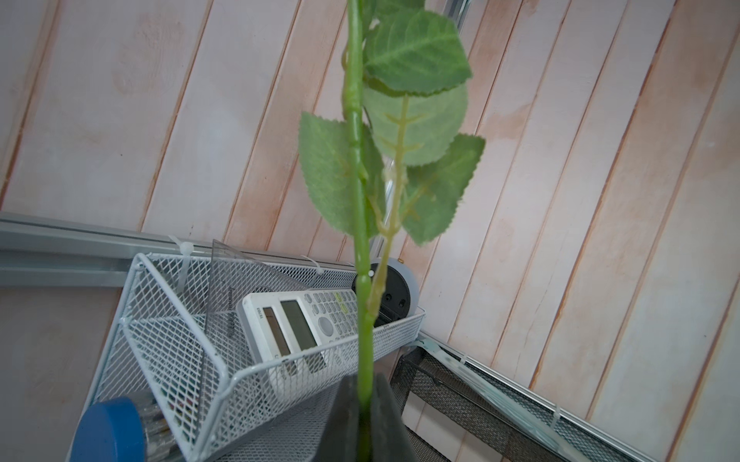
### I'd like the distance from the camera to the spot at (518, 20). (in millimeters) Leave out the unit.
415

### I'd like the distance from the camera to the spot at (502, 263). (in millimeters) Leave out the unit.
389

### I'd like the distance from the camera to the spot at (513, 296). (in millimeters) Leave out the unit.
377

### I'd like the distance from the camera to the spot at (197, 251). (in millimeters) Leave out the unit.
207

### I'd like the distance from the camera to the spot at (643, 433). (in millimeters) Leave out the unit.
301

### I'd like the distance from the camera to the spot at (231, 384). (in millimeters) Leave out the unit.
113

